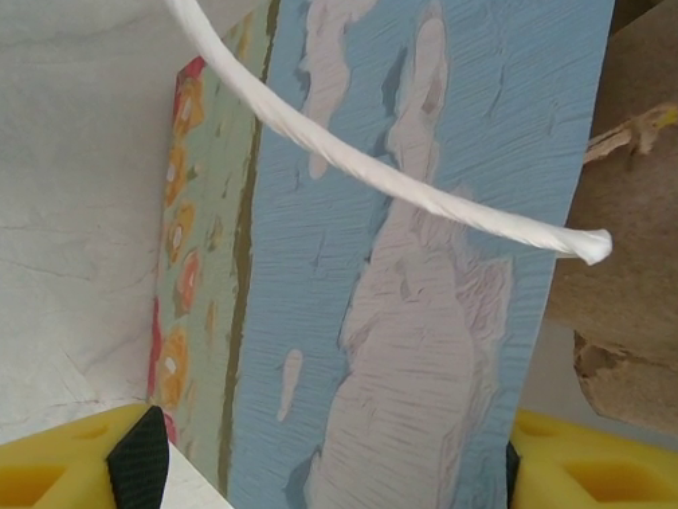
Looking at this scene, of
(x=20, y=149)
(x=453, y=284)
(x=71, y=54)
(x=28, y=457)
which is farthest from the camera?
(x=71, y=54)

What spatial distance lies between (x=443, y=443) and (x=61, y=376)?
25.4 cm

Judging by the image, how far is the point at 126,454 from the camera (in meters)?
0.075

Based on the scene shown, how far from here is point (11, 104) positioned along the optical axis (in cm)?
28.0

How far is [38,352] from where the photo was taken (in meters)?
0.272

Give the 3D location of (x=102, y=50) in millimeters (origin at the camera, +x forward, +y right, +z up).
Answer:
(312, -146, 127)

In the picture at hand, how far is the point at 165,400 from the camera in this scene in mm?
238

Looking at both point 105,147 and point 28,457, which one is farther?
point 105,147

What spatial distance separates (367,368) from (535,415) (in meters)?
0.033

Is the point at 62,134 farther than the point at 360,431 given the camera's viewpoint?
Yes

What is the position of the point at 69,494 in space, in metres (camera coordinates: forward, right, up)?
(0.061, -0.032, -0.028)

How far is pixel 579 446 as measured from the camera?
0.075 meters

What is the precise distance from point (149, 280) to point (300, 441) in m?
0.213

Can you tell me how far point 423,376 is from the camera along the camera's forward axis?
3.64 inches

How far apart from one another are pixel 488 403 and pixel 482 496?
0.043ft

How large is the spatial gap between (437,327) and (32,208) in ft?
0.874

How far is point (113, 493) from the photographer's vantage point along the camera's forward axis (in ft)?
0.230

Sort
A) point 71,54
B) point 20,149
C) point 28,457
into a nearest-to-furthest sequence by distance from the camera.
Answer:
1. point 28,457
2. point 20,149
3. point 71,54

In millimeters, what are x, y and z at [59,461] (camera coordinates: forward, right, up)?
(68, -37, -27)

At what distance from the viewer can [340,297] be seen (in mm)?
118

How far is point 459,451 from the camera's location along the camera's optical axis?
84 mm

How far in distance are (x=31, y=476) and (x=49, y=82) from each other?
289mm

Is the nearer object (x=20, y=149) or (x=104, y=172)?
(x=20, y=149)
